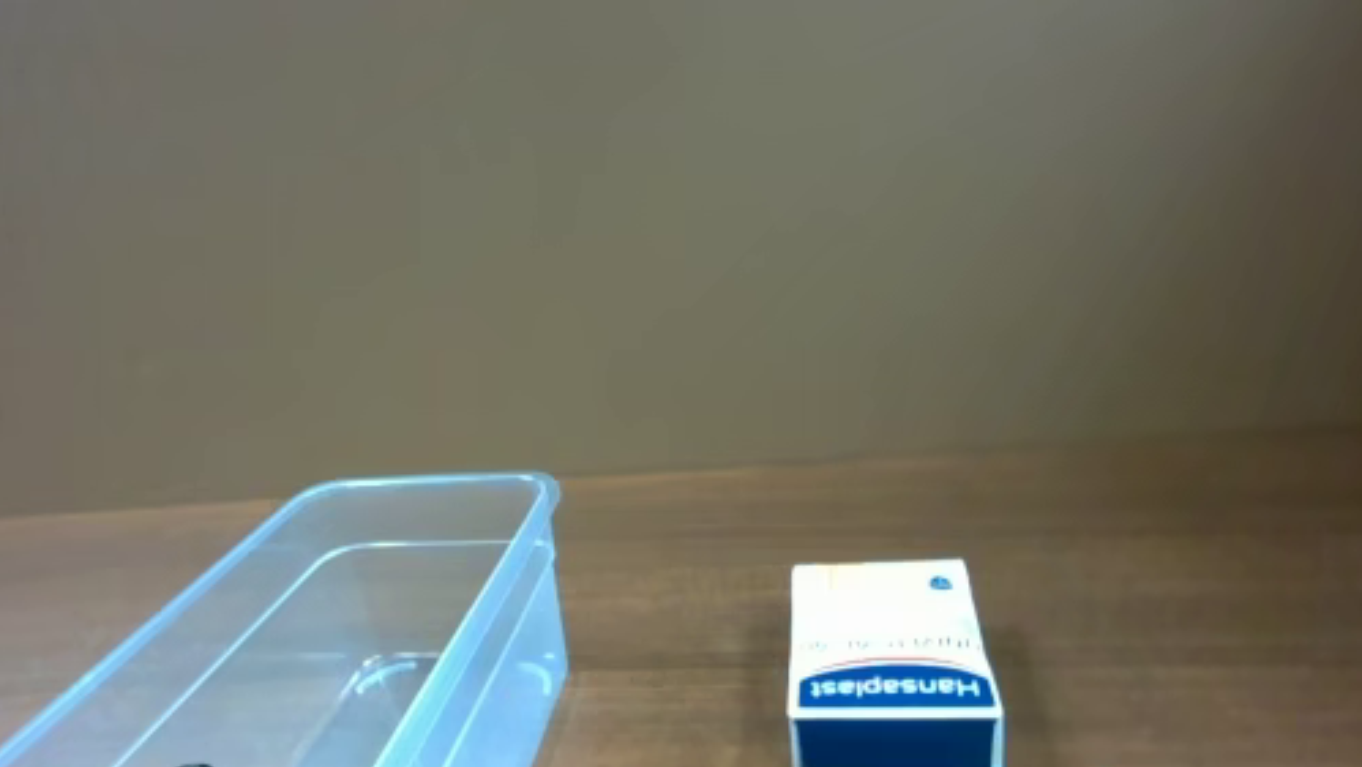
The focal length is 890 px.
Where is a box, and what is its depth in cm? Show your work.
Position in the image: (893, 694)
Opposite edges: (790, 670), (989, 670)
Size in pixels = 989 - 790 = 199 px
Real size ~ 7.6 cm
Distance = focal length * real size / size in pixels = 890 * 7.6 / 199 = 34.0 cm
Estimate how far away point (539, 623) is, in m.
0.390
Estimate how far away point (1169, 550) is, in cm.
47.3
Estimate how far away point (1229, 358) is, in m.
0.567
